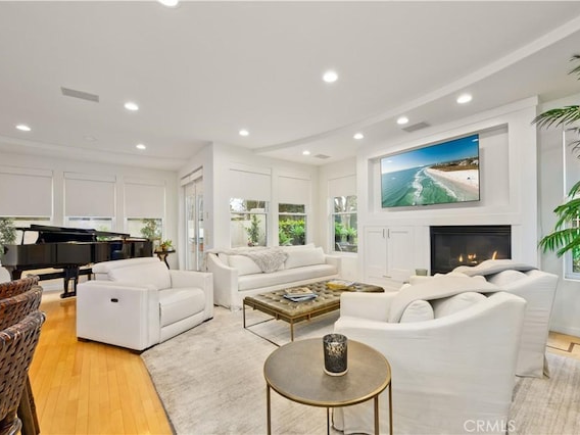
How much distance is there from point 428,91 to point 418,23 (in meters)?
1.21

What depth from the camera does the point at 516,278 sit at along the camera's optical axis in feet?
6.70

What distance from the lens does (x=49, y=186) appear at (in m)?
5.60

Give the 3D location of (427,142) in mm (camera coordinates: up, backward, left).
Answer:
(1155, -4035, -2119)

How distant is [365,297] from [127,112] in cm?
378

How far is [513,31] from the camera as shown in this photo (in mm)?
2054

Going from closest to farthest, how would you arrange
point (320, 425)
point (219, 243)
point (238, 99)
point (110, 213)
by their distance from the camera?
1. point (320, 425)
2. point (238, 99)
3. point (219, 243)
4. point (110, 213)

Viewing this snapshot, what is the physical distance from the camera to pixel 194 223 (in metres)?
6.45

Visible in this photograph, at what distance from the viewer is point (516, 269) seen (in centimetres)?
221

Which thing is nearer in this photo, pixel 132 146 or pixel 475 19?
pixel 475 19

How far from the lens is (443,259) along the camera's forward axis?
3928 millimetres

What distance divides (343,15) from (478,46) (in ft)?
4.16

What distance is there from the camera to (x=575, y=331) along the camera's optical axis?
279cm

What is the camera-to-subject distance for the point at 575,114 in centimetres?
224

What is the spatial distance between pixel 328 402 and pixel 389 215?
159 inches

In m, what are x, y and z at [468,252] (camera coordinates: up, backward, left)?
(-0.49, -3.67, -2.52)

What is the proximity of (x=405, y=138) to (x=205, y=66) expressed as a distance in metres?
3.18

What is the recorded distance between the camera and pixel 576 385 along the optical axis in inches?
74.0

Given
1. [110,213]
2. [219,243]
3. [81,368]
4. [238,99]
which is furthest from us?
[110,213]

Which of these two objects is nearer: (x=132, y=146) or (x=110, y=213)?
(x=132, y=146)

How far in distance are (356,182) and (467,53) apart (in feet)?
10.5

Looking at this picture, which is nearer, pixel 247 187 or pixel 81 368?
pixel 81 368

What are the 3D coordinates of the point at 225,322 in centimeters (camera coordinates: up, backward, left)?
(-134, -350, 82)
